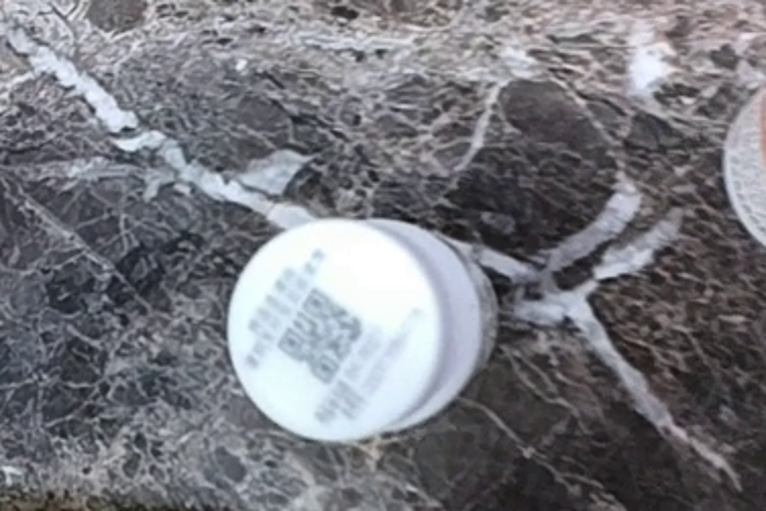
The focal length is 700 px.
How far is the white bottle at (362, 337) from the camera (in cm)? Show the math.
Physical span ≈ 2.4 cm
Opposite edges: (362, 220), (362, 438)
Span in pixels = 438 − 220 = 218 px
Depth = focal length × physical span / span in pixels = 700 × 2.4 / 218 = 7.7 cm
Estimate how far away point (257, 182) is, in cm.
13.3
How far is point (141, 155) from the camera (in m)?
0.140
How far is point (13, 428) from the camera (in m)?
0.148
